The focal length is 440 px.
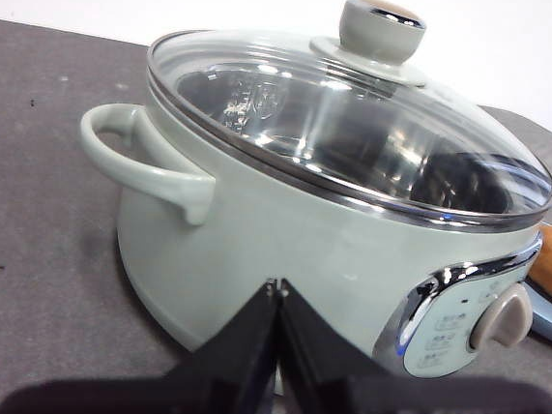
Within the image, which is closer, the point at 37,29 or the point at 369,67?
the point at 369,67

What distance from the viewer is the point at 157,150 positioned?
0.20 metres

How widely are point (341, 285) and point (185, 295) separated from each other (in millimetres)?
80

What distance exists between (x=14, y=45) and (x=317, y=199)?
1.814 feet

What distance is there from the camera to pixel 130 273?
0.26 metres

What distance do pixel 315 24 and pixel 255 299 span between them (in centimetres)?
78.1

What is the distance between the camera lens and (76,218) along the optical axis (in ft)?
1.05

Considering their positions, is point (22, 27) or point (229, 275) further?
point (22, 27)

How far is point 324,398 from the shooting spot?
68 millimetres

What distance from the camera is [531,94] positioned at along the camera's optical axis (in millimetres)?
1060

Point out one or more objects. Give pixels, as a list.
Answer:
- lid [347, 117]

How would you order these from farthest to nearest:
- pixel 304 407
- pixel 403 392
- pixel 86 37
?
pixel 86 37
pixel 304 407
pixel 403 392

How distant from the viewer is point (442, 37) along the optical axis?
90.3 cm

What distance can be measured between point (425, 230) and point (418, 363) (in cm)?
7.7

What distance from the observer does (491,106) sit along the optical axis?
1.05 meters

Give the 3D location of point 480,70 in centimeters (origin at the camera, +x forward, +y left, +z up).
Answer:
(98.2, -45.7, 30.6)

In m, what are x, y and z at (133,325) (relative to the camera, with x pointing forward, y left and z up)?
(0.259, 0.083, -0.069)

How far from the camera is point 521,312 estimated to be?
0.757 feet
